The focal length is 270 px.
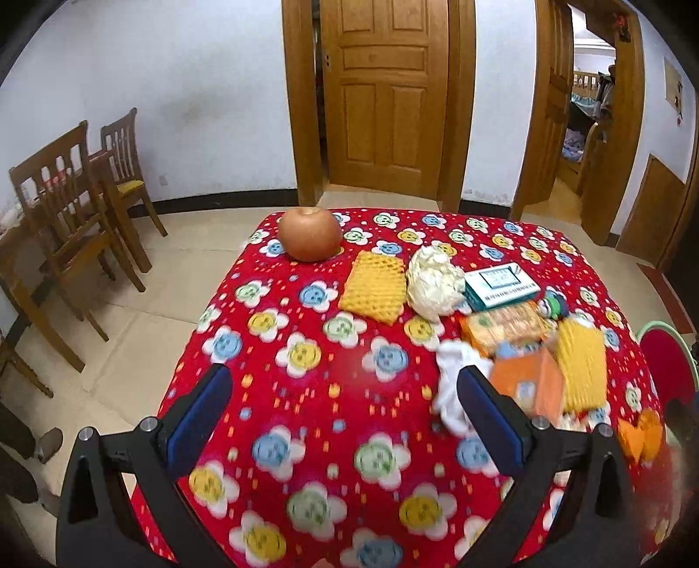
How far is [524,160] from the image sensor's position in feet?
3.799

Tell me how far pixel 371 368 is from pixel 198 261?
4.528 ft

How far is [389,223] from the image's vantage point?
1.250ft

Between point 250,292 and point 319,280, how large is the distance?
3.04 inches

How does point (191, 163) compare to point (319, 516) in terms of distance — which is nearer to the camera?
point (319, 516)

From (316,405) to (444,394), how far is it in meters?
0.095

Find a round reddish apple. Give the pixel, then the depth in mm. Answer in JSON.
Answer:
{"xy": [310, 234], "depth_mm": 294}

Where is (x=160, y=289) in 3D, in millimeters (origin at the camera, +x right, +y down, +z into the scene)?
(-959, -1, 1152)

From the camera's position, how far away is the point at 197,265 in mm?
1273

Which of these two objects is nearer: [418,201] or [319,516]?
[319,516]

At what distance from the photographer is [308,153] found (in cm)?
143.7

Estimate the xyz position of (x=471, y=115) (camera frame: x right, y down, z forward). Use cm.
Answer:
(65.0, -90.4, 107.0)

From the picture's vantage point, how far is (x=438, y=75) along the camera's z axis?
43.08 inches

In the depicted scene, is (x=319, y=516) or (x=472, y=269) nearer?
(x=319, y=516)

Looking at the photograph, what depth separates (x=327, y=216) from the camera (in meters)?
0.304

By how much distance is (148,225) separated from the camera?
168.1 cm

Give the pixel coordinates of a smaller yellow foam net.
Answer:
(371, 286)

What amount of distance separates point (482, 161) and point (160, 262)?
192.8 centimetres

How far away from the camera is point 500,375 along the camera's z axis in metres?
0.150
